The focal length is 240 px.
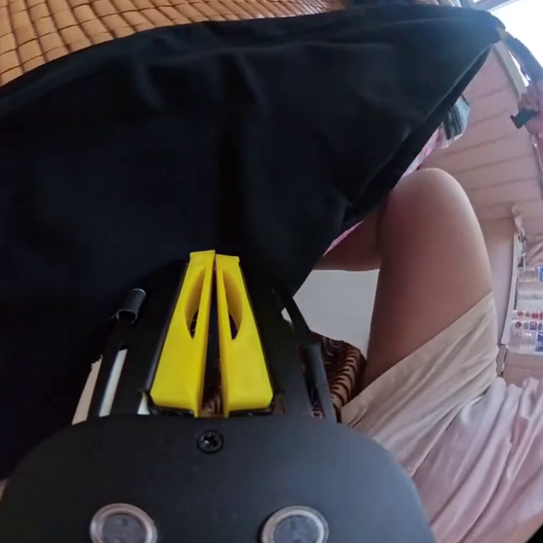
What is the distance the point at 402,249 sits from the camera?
16.99 inches

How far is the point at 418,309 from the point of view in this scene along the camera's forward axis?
36.1 cm

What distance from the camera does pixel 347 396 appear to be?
15.27 inches

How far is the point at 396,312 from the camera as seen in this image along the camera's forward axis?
39.3 centimetres

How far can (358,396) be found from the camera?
35.4cm

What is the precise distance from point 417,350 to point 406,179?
357mm

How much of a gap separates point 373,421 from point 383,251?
33.1cm

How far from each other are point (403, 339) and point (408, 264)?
13.3cm

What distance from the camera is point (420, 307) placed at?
36.0 cm

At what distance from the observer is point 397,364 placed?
1.098 feet

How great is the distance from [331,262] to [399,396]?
16.80 inches

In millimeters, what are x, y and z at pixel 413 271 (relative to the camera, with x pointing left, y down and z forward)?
(-251, 3, 395)

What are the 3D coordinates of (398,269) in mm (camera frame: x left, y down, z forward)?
(-238, -1, 426)

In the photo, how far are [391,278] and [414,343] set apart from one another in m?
0.134

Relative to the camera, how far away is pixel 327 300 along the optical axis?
4.135 feet

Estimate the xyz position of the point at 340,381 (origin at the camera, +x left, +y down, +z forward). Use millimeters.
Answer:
(-125, 189, 394)

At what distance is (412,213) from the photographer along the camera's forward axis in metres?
0.433
